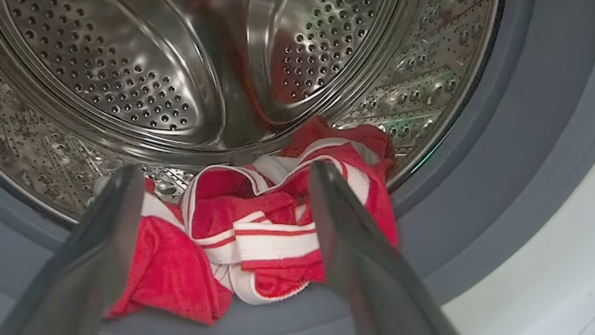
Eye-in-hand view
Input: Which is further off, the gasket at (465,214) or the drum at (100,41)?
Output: The drum
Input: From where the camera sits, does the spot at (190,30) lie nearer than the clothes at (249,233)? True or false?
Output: False
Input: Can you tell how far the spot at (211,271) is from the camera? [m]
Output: Around 0.251 metres
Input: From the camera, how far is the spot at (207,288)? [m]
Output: Around 0.243 metres
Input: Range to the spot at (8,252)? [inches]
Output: Around 7.7 inches
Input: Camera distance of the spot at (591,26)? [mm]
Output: Around 174 millimetres
